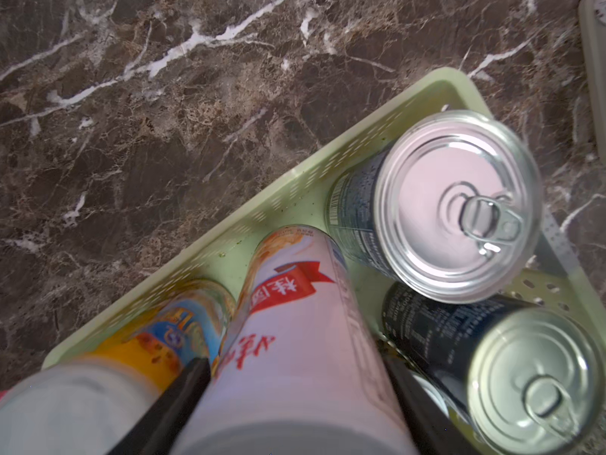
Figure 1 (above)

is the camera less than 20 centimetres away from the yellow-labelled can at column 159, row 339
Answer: Yes.
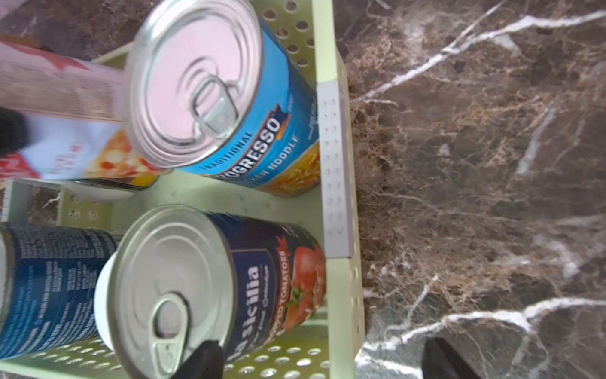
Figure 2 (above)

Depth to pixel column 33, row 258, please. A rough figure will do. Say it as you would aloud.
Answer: Nineteen centimetres.
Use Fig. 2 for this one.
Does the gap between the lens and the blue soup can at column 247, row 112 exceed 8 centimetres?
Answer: Yes.
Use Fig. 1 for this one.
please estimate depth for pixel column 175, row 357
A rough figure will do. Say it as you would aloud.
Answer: Eleven centimetres.
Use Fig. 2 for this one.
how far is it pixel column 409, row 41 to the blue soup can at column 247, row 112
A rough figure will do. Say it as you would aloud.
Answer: Fifteen centimetres.
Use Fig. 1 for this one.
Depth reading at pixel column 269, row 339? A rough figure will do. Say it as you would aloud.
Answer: Seven centimetres.
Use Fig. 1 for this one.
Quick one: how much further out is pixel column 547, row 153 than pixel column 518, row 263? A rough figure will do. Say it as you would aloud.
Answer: Twelve centimetres.
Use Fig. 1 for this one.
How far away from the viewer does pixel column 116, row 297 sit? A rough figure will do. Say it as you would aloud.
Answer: Twenty-two centimetres.
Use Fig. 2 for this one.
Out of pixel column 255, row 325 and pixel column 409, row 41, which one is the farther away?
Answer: Pixel column 409, row 41.
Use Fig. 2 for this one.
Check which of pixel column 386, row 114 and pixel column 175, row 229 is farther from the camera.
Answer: Pixel column 386, row 114.
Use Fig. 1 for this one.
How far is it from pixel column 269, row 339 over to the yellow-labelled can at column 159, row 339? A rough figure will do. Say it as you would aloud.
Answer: Eight centimetres.
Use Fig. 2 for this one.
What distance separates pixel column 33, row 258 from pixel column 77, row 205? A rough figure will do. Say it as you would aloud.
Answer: Nine centimetres.
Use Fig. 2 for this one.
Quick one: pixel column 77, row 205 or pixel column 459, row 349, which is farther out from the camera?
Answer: Pixel column 77, row 205.
